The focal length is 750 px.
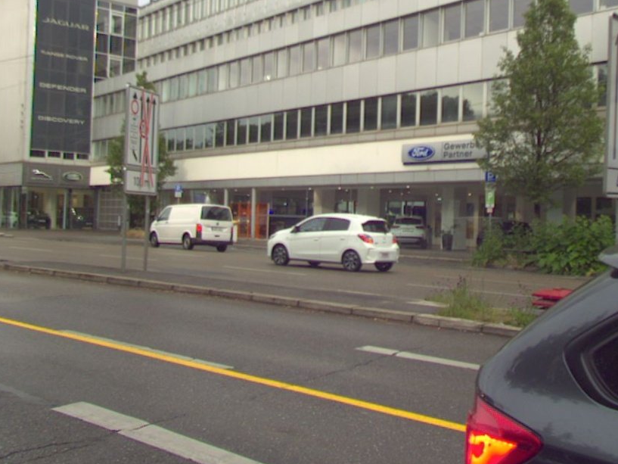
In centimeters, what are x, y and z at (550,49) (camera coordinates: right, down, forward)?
(793, -582, 2438)

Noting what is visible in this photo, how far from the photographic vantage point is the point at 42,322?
9641mm

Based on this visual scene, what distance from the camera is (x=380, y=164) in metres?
35.4

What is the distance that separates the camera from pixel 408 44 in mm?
38623

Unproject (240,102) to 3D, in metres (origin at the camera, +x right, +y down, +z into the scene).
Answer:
(-4.11, -7.54, 44.85)

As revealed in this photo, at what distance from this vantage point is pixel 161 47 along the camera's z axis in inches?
2404

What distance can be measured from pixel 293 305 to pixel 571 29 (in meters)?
18.7

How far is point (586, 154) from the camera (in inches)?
960

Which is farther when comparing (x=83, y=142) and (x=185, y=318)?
(x=83, y=142)

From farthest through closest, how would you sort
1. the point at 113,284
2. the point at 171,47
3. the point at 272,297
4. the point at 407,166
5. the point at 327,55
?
the point at 171,47, the point at 327,55, the point at 407,166, the point at 113,284, the point at 272,297

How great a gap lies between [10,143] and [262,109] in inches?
1069

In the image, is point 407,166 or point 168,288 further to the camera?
point 407,166

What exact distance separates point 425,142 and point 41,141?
37383 mm

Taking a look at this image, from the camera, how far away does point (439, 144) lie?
32.3 m

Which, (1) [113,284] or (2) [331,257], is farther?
(2) [331,257]

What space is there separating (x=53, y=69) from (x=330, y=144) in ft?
103

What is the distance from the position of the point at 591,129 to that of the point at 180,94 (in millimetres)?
35916

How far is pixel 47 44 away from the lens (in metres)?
59.4

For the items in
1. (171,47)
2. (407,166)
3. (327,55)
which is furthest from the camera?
(171,47)

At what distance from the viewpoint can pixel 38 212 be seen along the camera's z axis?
234 feet

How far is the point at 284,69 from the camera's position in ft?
136

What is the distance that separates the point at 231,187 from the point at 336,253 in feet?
87.4

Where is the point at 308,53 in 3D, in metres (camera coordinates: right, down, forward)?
(-0.04, -9.85, 42.31)
